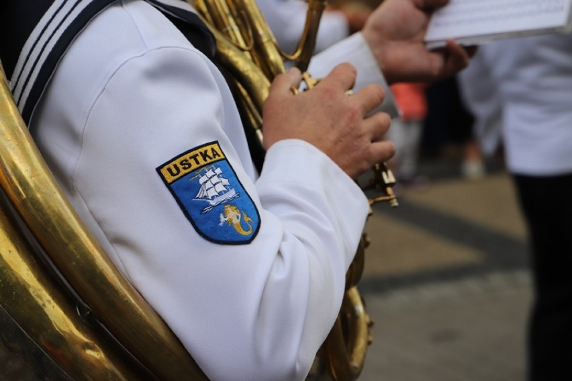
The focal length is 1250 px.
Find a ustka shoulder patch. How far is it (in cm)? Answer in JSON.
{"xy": [211, 195], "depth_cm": 105.5}
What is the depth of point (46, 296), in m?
1.03
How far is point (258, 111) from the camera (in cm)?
123.3
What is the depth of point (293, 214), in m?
1.12
